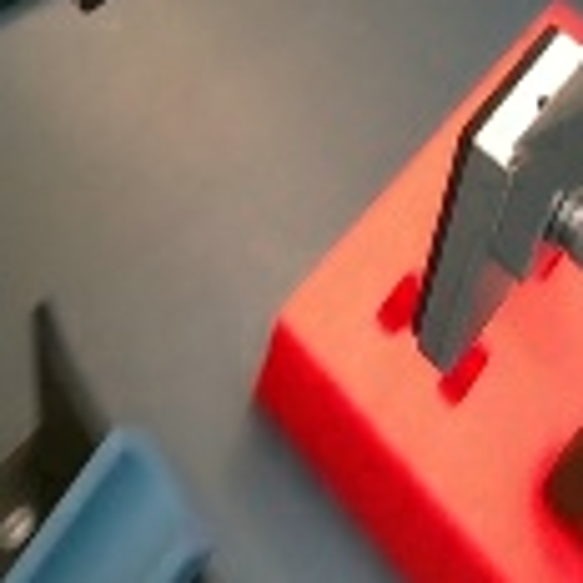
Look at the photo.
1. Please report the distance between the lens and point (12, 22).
About 15.9 in
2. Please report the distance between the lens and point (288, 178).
About 15.8 in
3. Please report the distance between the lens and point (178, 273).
About 14.3 in
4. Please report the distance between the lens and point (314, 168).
About 16.1 in
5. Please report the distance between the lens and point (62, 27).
About 16.1 in
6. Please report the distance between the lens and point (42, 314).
About 10.0 in
